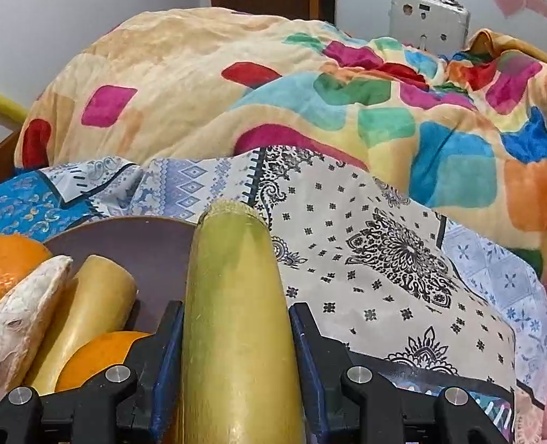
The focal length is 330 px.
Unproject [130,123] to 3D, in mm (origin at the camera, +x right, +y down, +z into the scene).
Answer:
(-195, -139, 415)

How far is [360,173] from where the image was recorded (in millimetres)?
321

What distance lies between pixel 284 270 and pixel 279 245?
0.071m

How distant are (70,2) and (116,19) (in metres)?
0.362

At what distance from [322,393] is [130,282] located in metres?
0.118

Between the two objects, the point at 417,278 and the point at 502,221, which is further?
the point at 502,221

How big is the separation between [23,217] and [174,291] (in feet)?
0.566

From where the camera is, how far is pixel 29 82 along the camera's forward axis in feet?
3.363

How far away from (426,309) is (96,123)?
486 millimetres

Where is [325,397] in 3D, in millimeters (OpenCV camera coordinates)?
(14, 43, 73)

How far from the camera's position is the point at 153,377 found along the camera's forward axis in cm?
7.4

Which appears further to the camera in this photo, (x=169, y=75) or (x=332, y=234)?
(x=169, y=75)

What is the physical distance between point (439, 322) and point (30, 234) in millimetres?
293

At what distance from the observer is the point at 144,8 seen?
1610mm

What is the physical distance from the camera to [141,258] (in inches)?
7.46

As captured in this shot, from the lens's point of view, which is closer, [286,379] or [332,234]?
[286,379]

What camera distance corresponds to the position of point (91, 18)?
1.248 metres

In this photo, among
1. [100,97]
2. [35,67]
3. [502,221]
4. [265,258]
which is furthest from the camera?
[35,67]

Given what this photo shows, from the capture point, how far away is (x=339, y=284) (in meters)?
0.185

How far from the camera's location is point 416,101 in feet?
1.498

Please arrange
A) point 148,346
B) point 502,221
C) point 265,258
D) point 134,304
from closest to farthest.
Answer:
point 148,346
point 265,258
point 134,304
point 502,221

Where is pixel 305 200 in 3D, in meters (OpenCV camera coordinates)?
(0.028, -0.019, 0.291)

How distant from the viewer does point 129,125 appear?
1.358ft
